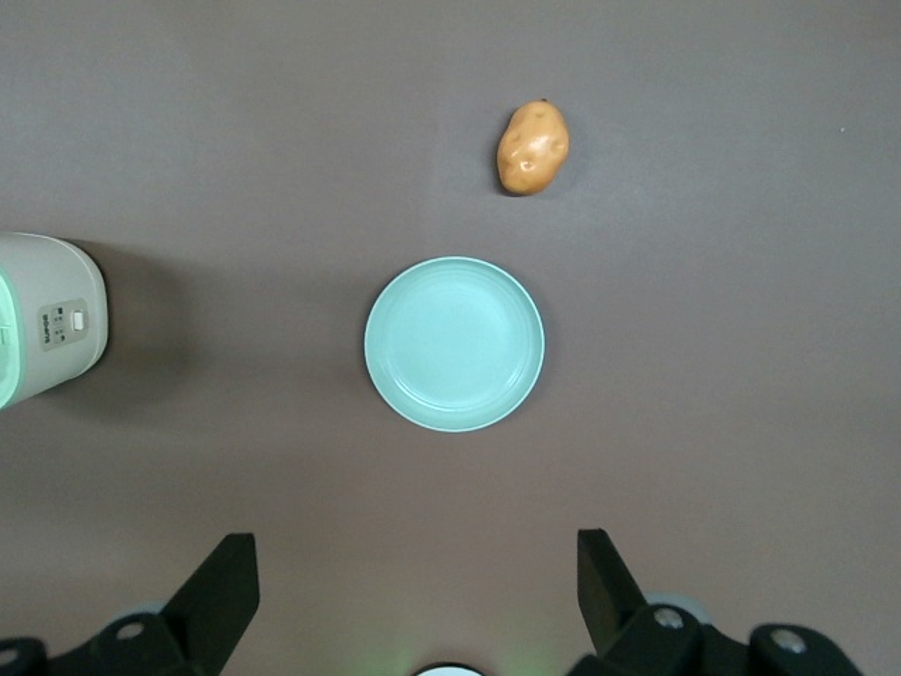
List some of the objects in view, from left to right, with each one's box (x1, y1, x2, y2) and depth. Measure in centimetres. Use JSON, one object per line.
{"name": "turquoise plate", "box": [365, 256, 545, 432], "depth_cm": 61.4}
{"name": "brown potato", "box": [497, 99, 569, 194], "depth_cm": 52.9}

